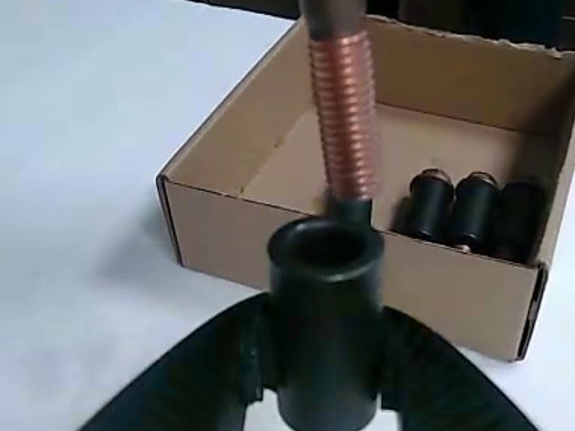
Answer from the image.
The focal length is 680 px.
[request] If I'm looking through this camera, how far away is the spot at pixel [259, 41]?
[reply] approximately 45.9 cm
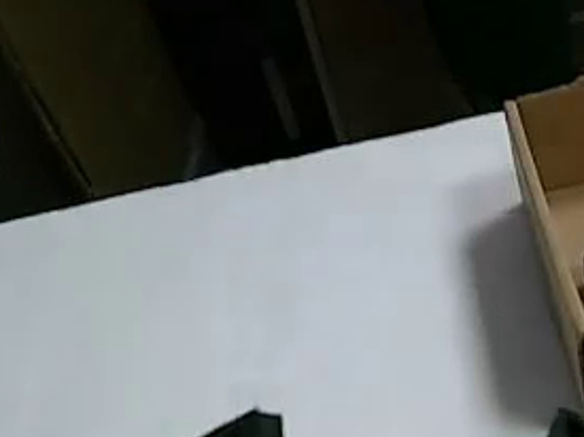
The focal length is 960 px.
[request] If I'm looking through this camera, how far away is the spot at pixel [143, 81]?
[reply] approximately 136.5 cm
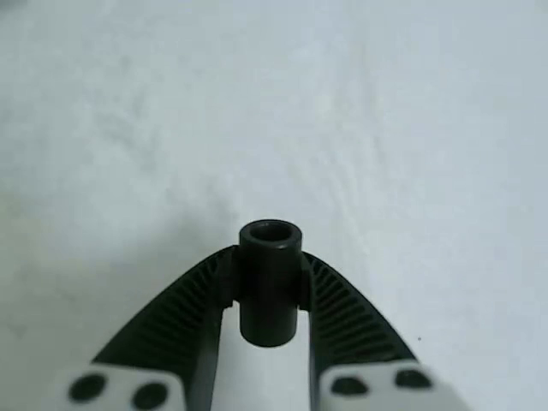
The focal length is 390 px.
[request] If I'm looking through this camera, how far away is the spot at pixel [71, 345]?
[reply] approximately 14.4 cm
